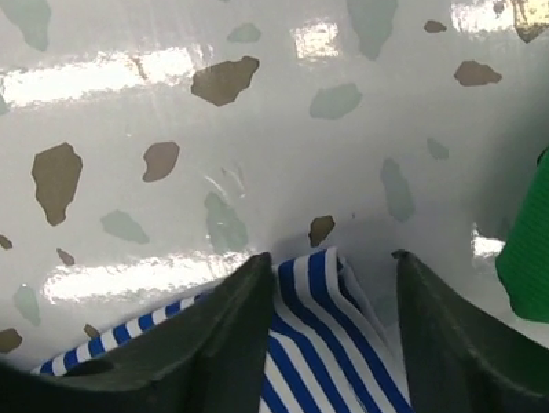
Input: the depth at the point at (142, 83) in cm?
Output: Approx. 14.8 cm
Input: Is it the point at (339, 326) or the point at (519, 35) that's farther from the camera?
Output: The point at (339, 326)
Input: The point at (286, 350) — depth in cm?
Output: Approx. 16.3 cm
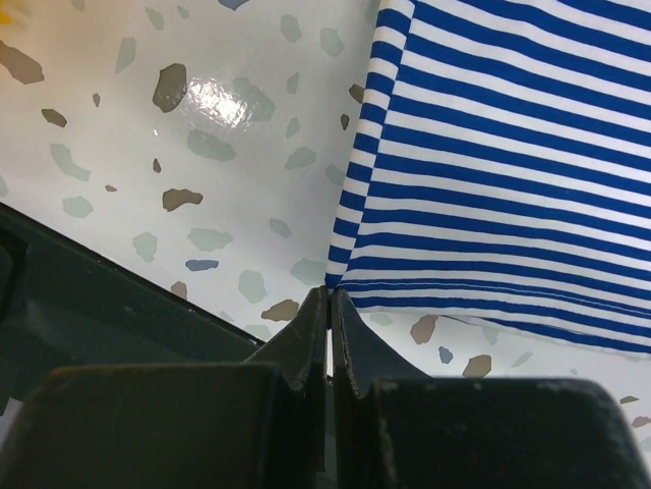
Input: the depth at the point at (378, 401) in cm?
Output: Approx. 3.3 cm
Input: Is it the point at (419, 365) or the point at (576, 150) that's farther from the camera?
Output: The point at (419, 365)
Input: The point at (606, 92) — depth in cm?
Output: Approx. 15.7 cm
